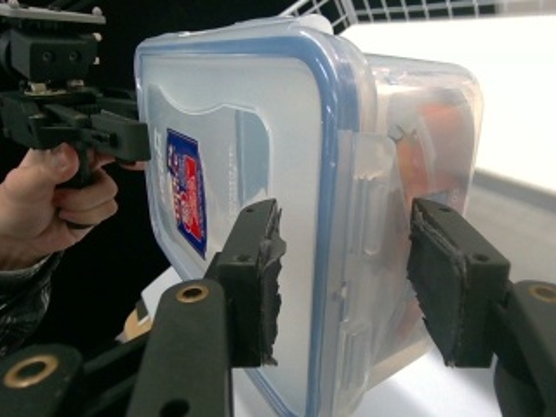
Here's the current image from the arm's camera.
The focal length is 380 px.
Given 89 in, is the point at (x=75, y=329) nearer the camera than that? Answer in JSON.
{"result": true}
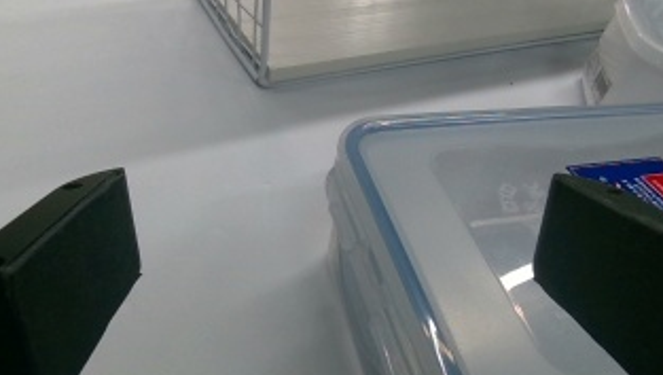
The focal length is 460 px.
Given 20 in, is the point at (x=106, y=162) nearer the camera than that? Answer in JSON.
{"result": true}
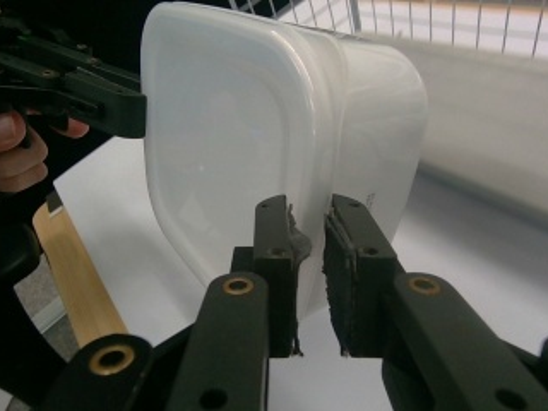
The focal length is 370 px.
Given 8 in, is the point at (x=341, y=228) nearer the camera than that? Answer in JSON.
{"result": true}
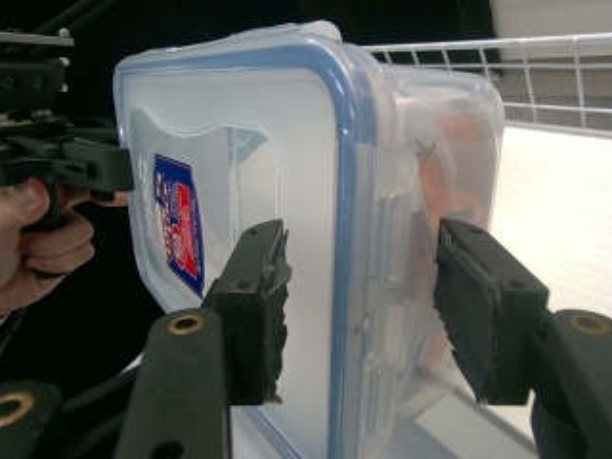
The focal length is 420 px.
Given 10 in, is the point at (x=165, y=153) nearer the camera than that? Answer in JSON.
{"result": true}
